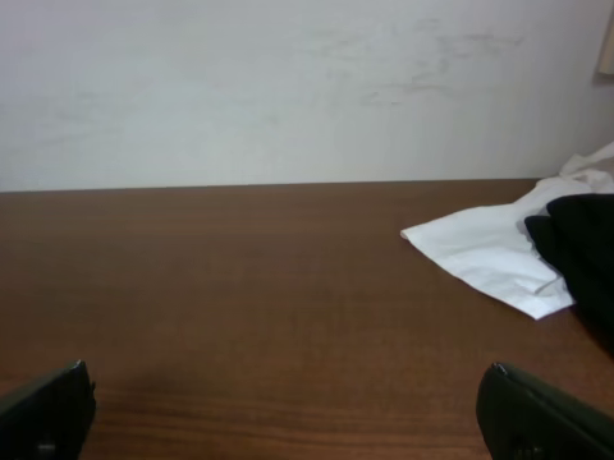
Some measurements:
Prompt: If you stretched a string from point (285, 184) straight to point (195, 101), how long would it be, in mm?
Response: 179 millimeters.

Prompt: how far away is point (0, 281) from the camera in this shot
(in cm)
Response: 43.7 centimeters.

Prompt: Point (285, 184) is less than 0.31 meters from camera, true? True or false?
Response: False.

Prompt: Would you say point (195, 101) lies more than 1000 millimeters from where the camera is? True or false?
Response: False.

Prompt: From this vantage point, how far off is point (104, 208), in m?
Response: 0.592 meters.

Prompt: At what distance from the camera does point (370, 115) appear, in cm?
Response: 58.8 centimeters.

